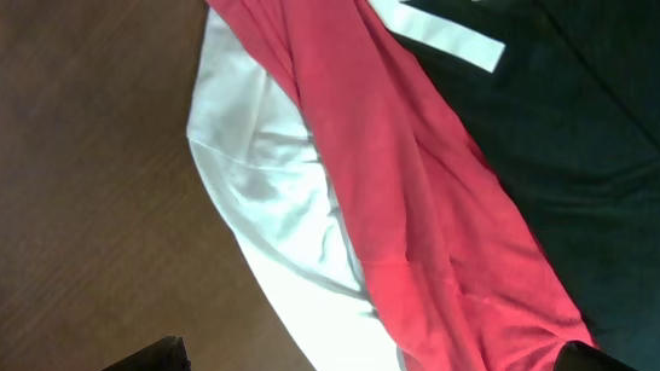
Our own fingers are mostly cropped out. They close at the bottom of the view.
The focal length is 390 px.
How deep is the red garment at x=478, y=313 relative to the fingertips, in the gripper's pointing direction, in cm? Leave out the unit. 11.1
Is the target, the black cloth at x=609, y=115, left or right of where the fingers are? right
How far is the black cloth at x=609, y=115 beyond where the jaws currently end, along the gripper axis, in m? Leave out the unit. 0.131
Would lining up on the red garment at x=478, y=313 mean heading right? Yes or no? yes
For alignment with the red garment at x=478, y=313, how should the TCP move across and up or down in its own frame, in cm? right: 6.1 and down: 7.4
